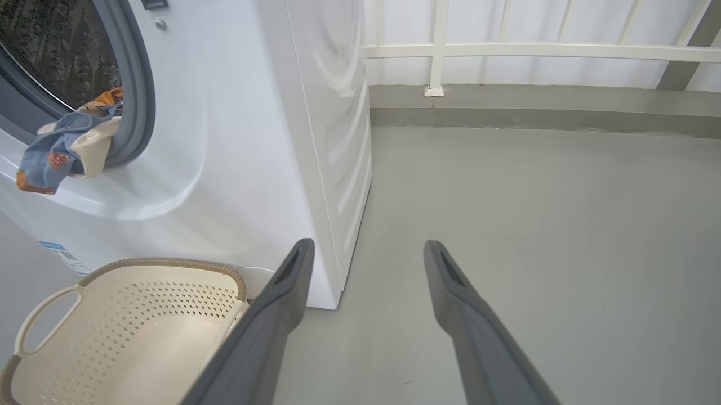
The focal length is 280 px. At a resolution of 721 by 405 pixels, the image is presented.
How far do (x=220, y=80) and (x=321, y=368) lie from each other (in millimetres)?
386

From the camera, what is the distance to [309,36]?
0.260 meters

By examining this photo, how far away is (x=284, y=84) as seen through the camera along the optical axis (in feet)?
0.735

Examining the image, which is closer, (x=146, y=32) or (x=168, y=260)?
(x=146, y=32)

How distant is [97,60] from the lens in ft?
1.560

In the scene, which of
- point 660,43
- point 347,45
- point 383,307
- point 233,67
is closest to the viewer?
point 233,67

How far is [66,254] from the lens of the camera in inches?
18.94

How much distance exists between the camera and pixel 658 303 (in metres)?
0.403

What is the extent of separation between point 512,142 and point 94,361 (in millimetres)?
1014

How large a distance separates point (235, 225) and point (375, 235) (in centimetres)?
30.4

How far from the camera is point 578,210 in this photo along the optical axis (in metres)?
0.564

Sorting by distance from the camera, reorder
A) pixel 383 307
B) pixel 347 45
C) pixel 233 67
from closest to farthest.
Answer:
pixel 233 67 → pixel 347 45 → pixel 383 307

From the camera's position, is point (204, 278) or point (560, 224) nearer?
point (204, 278)

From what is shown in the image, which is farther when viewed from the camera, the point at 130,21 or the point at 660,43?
the point at 660,43

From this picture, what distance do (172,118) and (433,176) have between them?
568 millimetres

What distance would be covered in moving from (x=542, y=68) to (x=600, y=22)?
0.179 meters

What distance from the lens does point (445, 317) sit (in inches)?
3.19

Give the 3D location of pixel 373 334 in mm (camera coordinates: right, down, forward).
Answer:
(21, 204, 422)

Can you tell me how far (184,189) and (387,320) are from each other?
0.341 metres

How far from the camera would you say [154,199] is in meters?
0.350

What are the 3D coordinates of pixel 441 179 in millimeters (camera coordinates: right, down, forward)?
(203, -56, 687)

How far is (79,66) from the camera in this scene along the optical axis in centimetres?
43.1

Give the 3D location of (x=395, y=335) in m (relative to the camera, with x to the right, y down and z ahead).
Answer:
(0.054, 0.203, 0.417)
